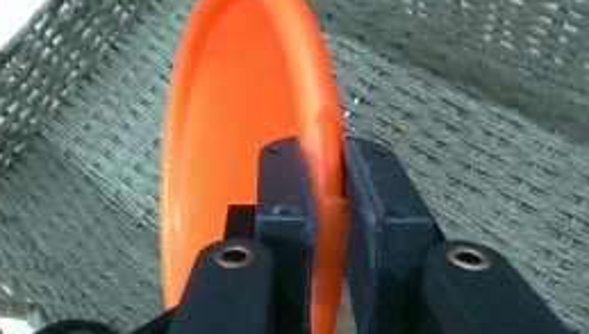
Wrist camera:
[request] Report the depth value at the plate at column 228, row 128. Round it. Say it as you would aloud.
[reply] twenty-two centimetres
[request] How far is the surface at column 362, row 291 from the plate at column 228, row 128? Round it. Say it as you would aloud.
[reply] fifteen centimetres
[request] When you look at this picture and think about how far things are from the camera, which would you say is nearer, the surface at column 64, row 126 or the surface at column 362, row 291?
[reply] the surface at column 362, row 291
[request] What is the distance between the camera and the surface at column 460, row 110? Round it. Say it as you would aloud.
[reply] twenty-eight centimetres
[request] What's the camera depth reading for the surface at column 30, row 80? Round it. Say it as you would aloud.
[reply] thirty-two centimetres
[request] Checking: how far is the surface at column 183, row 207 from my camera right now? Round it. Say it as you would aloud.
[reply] twenty-four centimetres
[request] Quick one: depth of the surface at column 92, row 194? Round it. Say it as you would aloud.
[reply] thirty-two centimetres
